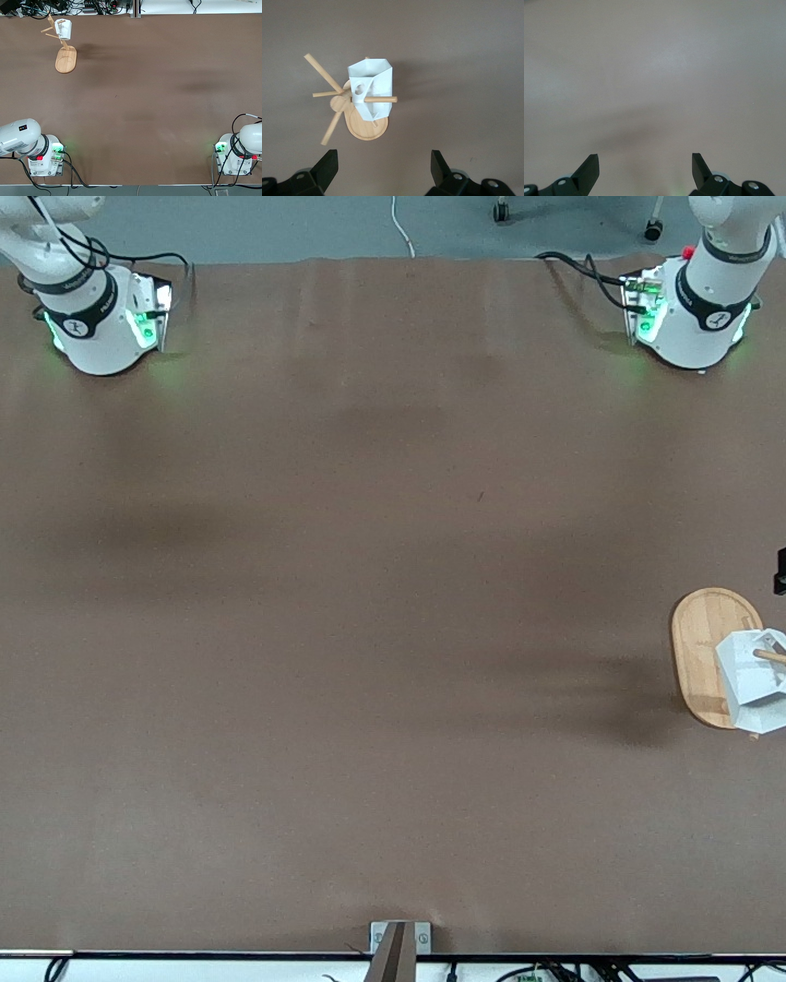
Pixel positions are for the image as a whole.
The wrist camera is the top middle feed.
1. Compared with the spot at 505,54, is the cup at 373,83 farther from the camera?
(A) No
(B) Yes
(A)
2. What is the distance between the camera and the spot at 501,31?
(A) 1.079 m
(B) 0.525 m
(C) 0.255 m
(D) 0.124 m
(B)
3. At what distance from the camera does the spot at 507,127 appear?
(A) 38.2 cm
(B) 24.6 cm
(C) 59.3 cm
(C)
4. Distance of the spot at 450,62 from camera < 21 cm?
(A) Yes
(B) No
(B)
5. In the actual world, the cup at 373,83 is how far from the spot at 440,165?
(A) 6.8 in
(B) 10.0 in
(A)
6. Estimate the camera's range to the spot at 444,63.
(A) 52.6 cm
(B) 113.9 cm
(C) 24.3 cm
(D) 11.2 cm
(A)
